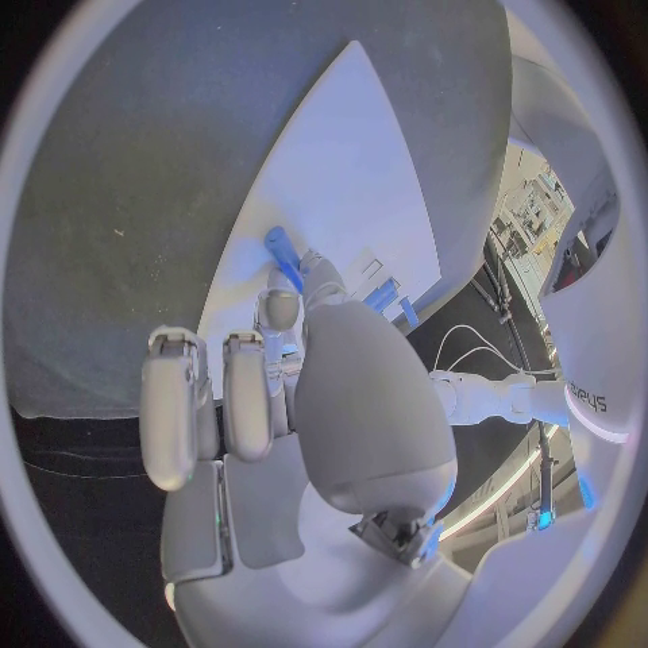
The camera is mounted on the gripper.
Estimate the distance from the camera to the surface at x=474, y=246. ~316 mm
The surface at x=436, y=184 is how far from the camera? ~135 mm
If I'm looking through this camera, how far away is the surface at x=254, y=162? ~76 mm
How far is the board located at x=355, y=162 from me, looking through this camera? ~95 mm
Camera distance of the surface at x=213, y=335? ~159 mm
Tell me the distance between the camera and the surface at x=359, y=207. ~123 mm
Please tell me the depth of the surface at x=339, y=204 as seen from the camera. ~115 mm
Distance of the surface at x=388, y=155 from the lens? ~98 mm
